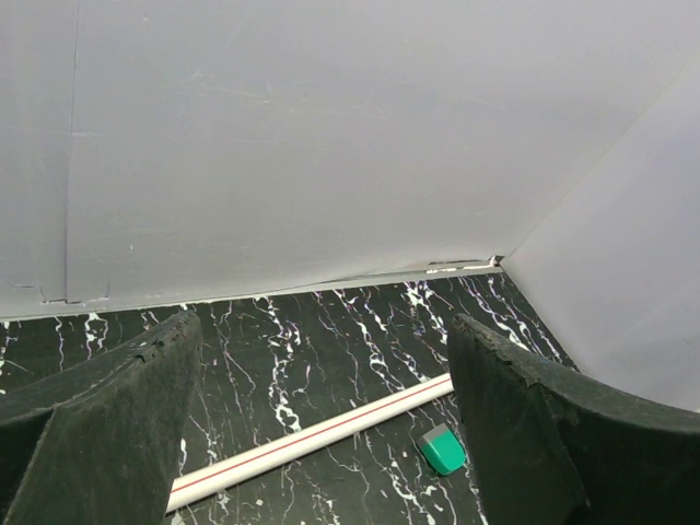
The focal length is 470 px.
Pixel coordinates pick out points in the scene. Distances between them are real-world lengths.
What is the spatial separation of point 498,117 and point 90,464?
631 mm

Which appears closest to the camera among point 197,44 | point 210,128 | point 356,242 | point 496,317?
point 197,44

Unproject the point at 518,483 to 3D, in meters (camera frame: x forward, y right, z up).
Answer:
(0.094, 0.033, -0.044)

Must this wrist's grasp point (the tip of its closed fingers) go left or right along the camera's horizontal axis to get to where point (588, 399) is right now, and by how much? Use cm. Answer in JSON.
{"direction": "right", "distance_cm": 4.9}

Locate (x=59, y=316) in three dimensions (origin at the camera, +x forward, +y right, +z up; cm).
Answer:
(51.1, -32.5, -6.0)

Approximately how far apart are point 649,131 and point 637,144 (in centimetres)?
2.4

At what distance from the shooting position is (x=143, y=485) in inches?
3.96

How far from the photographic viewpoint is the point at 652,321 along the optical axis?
29.37 inches

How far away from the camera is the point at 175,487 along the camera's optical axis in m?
0.42

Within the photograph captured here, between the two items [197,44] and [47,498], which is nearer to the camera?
[47,498]

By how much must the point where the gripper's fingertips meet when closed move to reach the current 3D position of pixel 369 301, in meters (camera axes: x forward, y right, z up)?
(0.576, 0.037, -0.040)

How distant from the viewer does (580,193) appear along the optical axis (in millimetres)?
839

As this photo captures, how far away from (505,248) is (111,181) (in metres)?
0.73

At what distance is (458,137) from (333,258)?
0.787 ft

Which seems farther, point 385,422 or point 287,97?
point 385,422

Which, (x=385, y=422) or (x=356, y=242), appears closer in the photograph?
(x=385, y=422)

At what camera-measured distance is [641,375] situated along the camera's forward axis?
2.499ft

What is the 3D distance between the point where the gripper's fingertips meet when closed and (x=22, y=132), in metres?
0.36

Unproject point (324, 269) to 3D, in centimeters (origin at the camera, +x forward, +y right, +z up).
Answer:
(70.4, -3.9, -1.1)

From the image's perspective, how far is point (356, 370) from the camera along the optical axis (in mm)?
625

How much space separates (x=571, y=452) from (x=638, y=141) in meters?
0.83

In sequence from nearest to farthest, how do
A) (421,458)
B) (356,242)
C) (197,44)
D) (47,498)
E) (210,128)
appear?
(47,498) < (197,44) < (210,128) < (421,458) < (356,242)

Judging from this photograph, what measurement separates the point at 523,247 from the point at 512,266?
0.04 metres

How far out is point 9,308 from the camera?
0.49 m

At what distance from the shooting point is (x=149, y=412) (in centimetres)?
10.4

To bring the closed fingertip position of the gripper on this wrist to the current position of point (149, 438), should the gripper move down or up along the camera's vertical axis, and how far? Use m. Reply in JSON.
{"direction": "down", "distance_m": 0.020}

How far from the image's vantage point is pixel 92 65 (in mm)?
353
